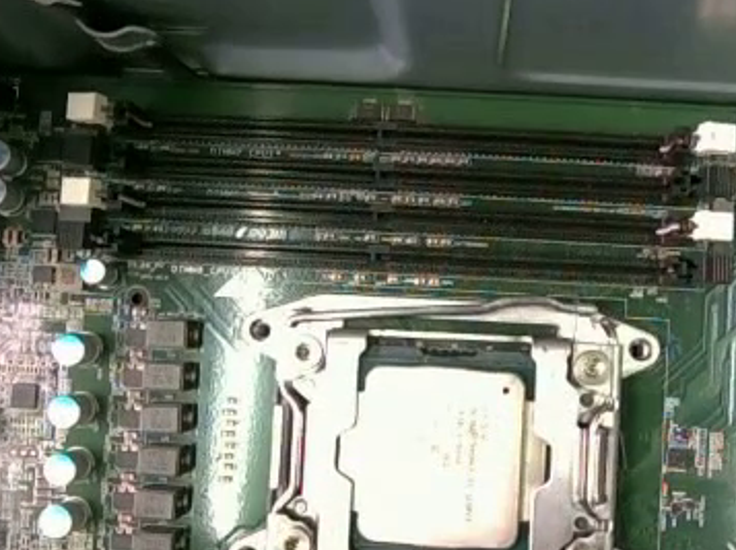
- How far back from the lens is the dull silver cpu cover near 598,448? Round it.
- 19 cm from the camera.
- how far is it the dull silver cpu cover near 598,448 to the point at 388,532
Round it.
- Somewhere around 5 cm.
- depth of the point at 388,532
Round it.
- Roughly 19 cm from the viewpoint.
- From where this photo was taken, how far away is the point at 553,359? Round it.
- The point at 553,359 sits about 19 cm away.
